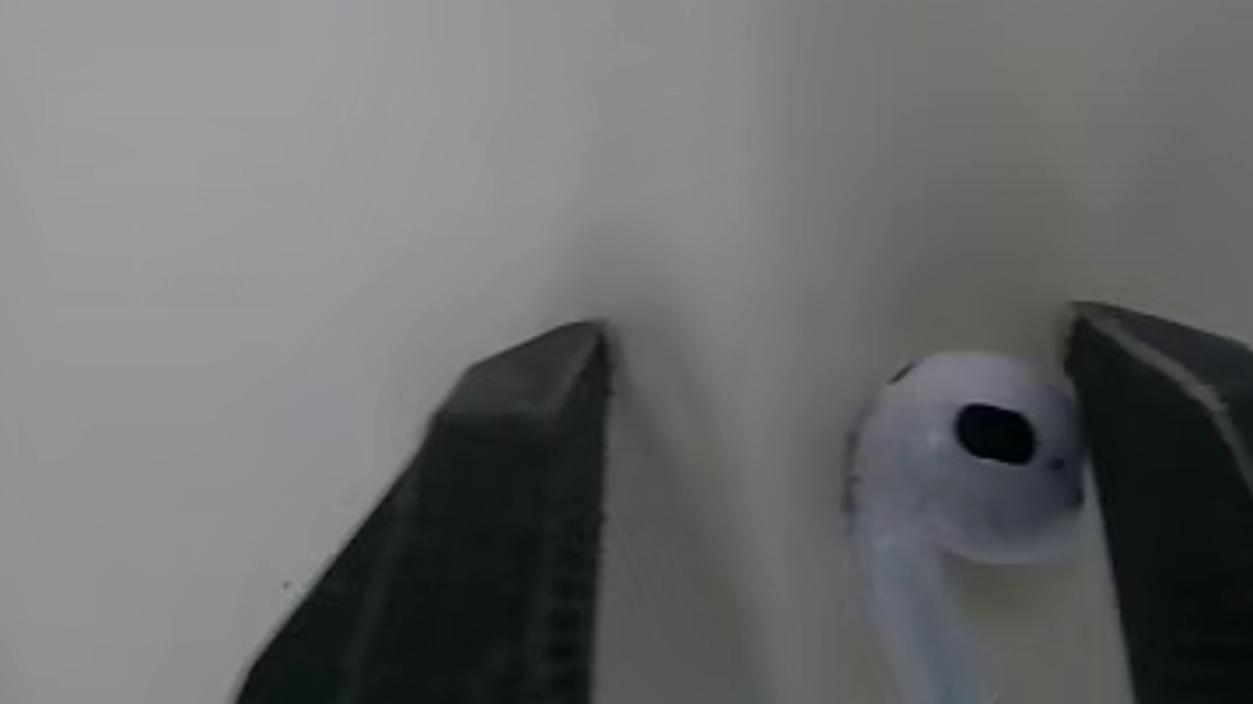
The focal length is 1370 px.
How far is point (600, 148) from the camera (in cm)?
9.9
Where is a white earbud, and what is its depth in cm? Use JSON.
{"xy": [964, 464], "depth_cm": 9.5}
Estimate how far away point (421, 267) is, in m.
0.10
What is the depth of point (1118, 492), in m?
0.09
